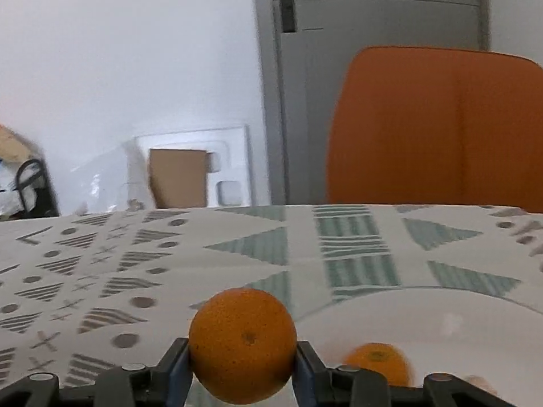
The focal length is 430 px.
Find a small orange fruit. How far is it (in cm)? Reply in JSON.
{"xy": [243, 332], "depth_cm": 11.8}
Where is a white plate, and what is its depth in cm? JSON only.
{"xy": [538, 365], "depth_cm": 18.9}
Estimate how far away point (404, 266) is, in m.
0.327
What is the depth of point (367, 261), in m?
0.337
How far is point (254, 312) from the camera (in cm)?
12.1
